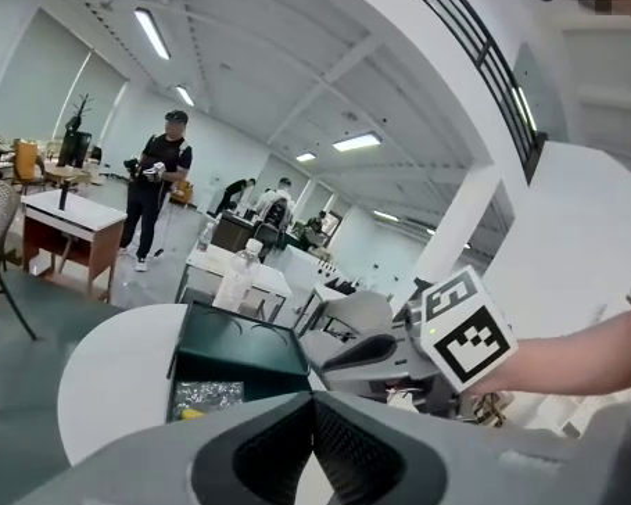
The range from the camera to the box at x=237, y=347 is 13.0 inches.
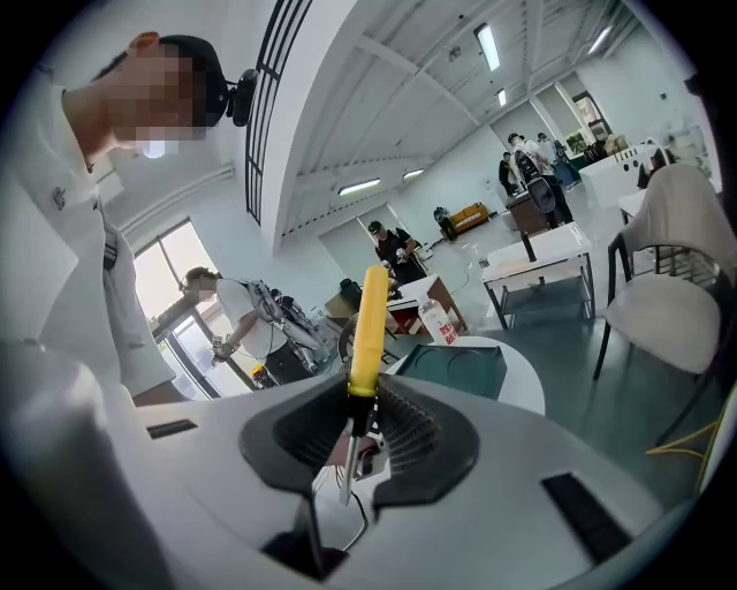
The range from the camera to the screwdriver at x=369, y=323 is 4.4 inches.
